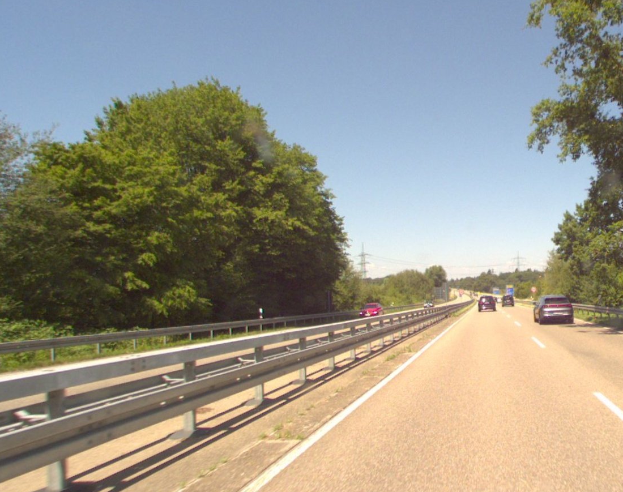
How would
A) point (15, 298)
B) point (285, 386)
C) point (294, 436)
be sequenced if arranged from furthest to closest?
point (15, 298), point (285, 386), point (294, 436)

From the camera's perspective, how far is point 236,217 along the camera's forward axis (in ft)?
120

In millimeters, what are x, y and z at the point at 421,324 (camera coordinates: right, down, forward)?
(6097, 4245, 29688)

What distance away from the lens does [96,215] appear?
28974mm

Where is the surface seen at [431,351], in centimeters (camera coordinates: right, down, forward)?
(338, 293, 1506)

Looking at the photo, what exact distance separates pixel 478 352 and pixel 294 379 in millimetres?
5669

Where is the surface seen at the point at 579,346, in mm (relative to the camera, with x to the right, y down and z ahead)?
(7623, 2830, 14308)

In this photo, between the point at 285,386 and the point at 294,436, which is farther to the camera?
the point at 285,386

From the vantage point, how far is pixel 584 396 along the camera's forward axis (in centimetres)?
717

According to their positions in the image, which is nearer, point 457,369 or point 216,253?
point 457,369

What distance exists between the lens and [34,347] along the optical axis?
19.4 metres

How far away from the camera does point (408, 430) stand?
6.16m

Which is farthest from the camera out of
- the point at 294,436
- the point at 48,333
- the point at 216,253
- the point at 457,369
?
the point at 216,253

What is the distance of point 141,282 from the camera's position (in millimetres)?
28599

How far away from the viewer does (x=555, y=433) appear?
534 cm

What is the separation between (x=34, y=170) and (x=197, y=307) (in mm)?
8982

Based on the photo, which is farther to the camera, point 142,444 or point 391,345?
point 391,345

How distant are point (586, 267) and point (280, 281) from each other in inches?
1047

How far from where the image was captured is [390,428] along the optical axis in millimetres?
6318

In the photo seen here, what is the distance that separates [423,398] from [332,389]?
79.7 inches

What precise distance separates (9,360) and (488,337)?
50.7 ft

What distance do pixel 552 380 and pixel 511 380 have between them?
0.74 m

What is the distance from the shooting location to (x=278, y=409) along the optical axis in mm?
8044
